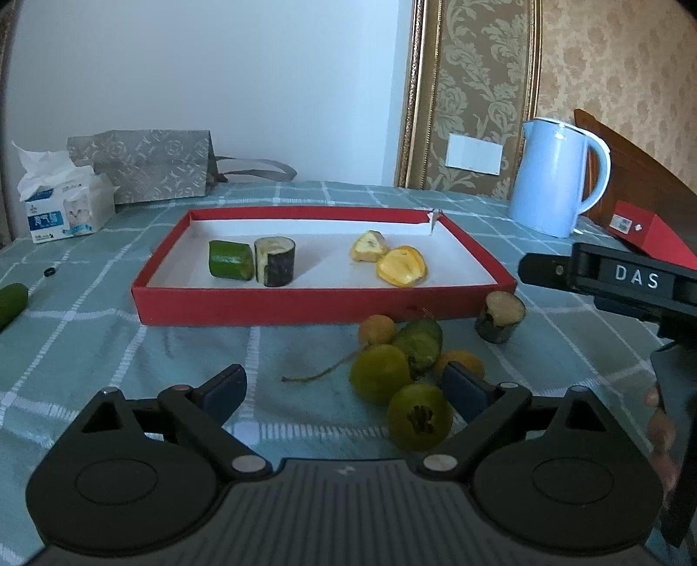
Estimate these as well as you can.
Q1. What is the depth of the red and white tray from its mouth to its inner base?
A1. 31 mm

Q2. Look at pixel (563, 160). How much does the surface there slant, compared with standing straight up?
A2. 6 deg

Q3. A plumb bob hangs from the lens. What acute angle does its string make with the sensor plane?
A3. 29 deg

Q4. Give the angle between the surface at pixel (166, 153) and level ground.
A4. 88 deg

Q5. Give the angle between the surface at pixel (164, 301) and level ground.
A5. 87 deg

